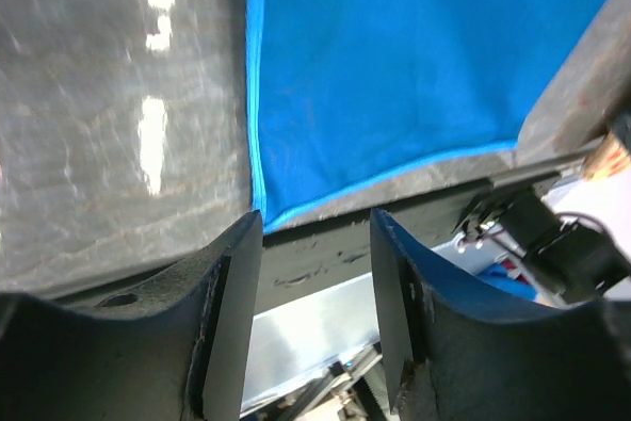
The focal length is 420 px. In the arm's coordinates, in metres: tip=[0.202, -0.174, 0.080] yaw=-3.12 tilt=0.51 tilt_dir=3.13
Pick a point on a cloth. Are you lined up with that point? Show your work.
Cloth: pixel (411, 31)
Where the gripper would land: (234, 94)
Offset right in the picture ~ 0.097 m
Offset up in the picture ~ 0.004 m
Picture right, in the arm's axes = (cos(yaw), sin(yaw)) = (cos(-3.12), sin(-3.12)) = (-1.000, -0.022)
Picture up, in the arm's axes = (-sin(yaw), cos(yaw)) = (0.022, -1.000)
Move = offset right * picture right + offset up * picture up = 0.097 * (-1.000, -0.022) + 0.004 * (0.022, -1.000) = (-0.097, -0.006) m
New position = tip + move = (0.202, -0.174) + (-0.097, -0.006) = (0.105, -0.180) m
Distance to move = sqrt((-0.097)**2 + (-0.006)**2) = 0.097 m
Lined up (within 0.02 m)? 0.097 >= 0.02, so no
